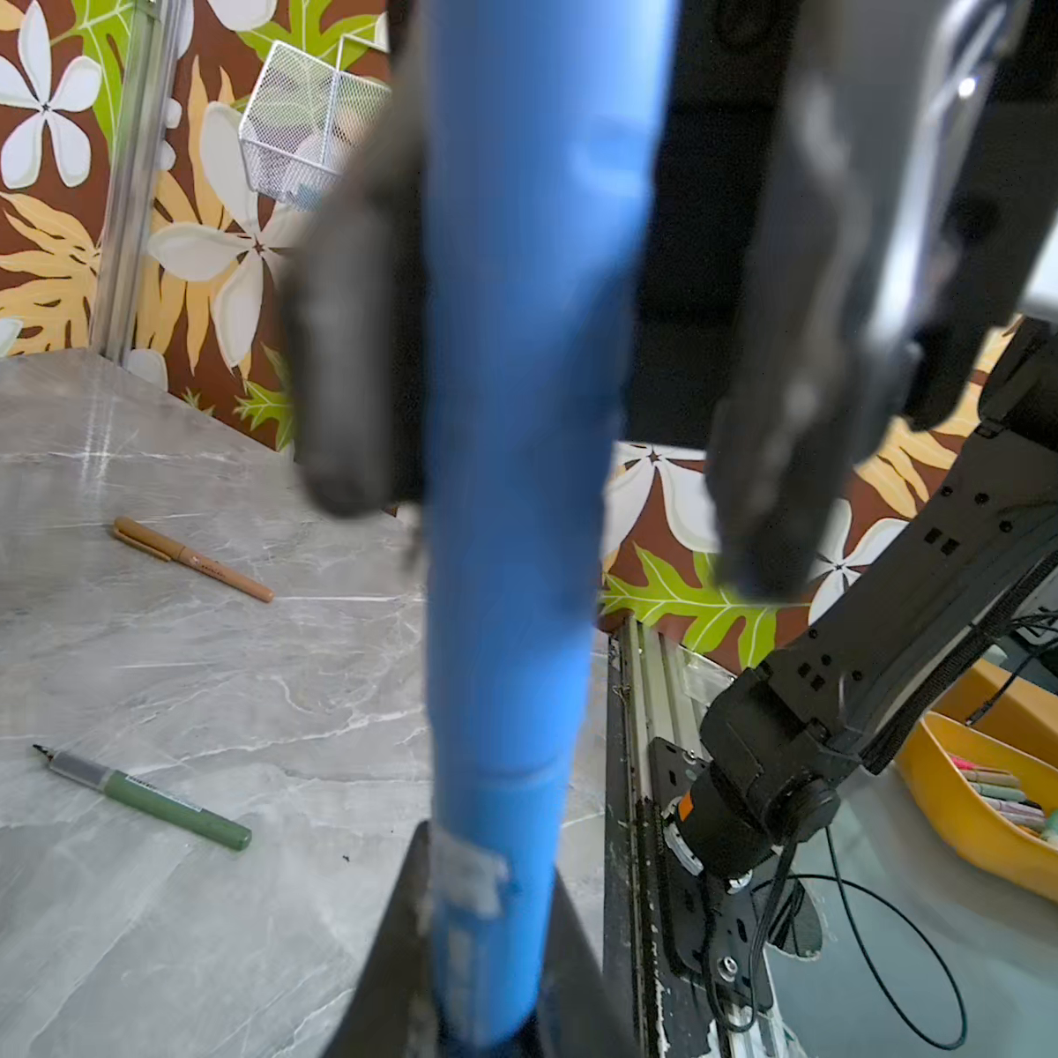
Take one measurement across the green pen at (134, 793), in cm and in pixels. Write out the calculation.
True size ≈ 12.5 cm
Endpoints: (34, 748), (248, 844)
Size in the image = √((248 − 34)² + (844 − 748)²) = 235 px
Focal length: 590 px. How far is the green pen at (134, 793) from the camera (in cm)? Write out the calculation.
Distance = focal length × true size / size in the image = 590 × 12.5 / 235 = 31.4 cm
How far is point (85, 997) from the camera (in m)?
0.25
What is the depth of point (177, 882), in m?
0.30
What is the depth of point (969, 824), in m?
0.59
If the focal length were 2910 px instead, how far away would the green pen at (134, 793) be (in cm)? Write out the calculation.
Distance = focal length × true size / size in the image = 2910 × 12.5 / 235 = 154.8 cm
